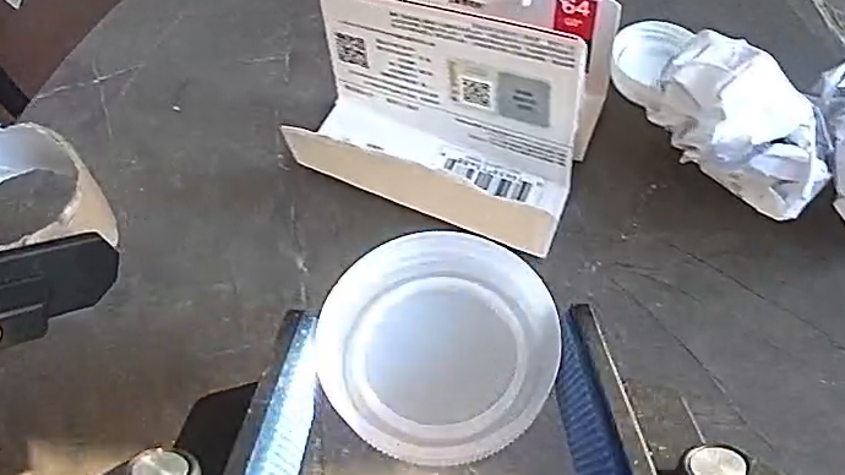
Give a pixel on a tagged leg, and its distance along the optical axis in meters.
I don't see the tagged leg anywhere in the frame.
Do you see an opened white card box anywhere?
yes
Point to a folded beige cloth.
There isn't a folded beige cloth in this view.
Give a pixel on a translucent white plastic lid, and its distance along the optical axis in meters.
column 434, row 359, 0.115 m
